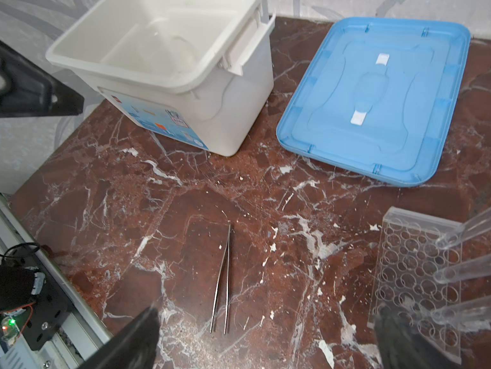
Question: Which way and how far, on each of its three axes, should the hand travel to reach the blue lid at (373, 99)? No need to be exact. Tell me briefly.
Answer: Head 196 mm to the right, 55 mm up and 341 mm forward.

